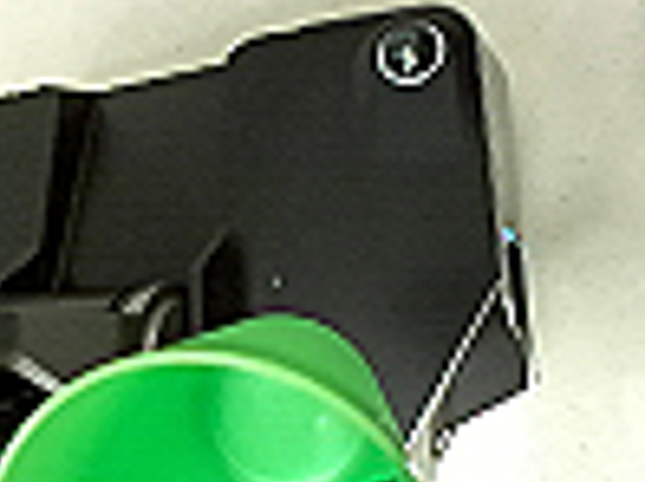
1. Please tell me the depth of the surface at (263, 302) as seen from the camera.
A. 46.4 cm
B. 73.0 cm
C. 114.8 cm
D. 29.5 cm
A. 46.4 cm
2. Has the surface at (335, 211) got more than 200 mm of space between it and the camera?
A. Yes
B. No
A. Yes
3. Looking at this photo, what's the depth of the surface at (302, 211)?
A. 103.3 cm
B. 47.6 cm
B. 47.6 cm
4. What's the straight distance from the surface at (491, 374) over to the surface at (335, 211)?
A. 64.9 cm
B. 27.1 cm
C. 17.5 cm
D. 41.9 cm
C. 17.5 cm
